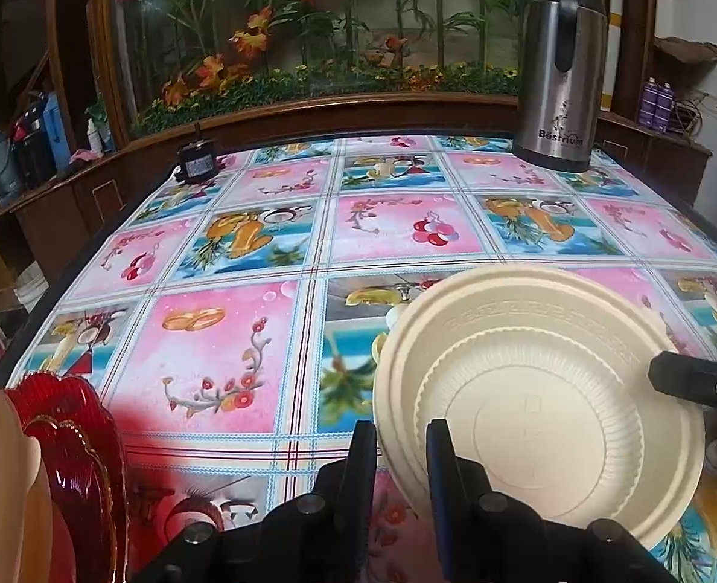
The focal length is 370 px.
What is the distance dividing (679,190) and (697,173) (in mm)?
133

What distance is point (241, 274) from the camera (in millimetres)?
295

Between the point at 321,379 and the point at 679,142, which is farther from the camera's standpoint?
the point at 679,142

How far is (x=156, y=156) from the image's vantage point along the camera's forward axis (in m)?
1.200

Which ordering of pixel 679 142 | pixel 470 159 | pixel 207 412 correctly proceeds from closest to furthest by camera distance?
pixel 207 412 < pixel 470 159 < pixel 679 142

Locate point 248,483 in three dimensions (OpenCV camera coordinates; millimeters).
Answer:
(-55, 89, 155)

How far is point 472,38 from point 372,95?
1.459 ft

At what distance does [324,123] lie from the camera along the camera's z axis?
3.889 feet

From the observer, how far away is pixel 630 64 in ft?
3.313

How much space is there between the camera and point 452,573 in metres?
0.057

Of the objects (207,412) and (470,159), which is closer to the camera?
(207,412)

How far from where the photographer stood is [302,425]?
18.0 centimetres

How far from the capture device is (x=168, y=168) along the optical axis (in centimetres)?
59.6

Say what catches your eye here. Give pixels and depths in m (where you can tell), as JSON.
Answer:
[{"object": "table", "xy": [235, 350], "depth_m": 0.227}, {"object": "black adapter", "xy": [197, 162], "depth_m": 0.498}, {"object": "cream plastic plate", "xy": [542, 404], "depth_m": 0.161}, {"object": "steel thermos", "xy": [560, 78], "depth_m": 0.393}, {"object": "red glass plate", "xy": [84, 464]}]

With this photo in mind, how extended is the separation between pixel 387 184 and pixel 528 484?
35.6 centimetres

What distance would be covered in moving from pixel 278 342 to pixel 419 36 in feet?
4.247

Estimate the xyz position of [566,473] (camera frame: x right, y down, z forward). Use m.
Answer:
(0.095, 0.083, 0.137)

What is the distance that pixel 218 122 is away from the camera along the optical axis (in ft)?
3.748
